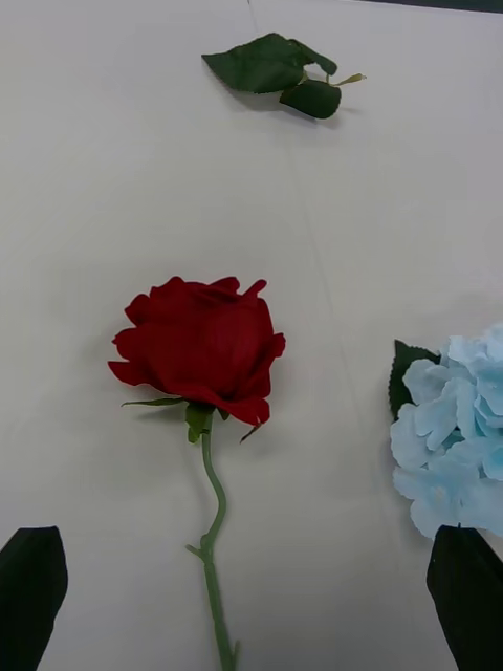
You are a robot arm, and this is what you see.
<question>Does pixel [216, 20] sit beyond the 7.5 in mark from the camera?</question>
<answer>yes</answer>
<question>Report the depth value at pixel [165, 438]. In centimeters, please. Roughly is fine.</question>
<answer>about 24 cm</answer>
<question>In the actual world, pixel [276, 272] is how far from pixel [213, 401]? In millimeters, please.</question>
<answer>about 116 mm</answer>
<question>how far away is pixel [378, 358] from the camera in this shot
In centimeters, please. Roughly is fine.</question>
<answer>about 28 cm</answer>
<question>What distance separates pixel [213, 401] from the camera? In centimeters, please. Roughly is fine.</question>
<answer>about 20 cm</answer>
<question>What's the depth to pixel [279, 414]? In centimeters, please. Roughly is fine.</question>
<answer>about 26 cm</answer>
